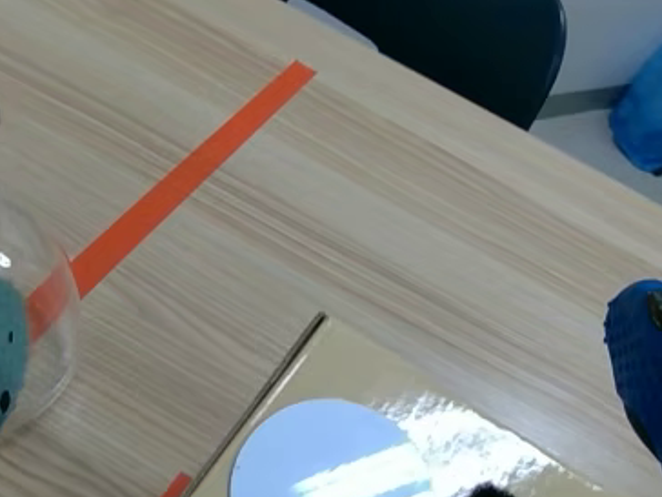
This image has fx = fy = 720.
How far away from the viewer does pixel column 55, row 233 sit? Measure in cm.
41.6 cm
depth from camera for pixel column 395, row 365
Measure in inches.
10.9 in
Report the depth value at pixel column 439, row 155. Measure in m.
0.532 m
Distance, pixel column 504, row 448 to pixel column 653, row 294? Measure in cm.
18.3 cm
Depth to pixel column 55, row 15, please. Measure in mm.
535 mm
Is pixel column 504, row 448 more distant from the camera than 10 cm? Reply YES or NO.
YES
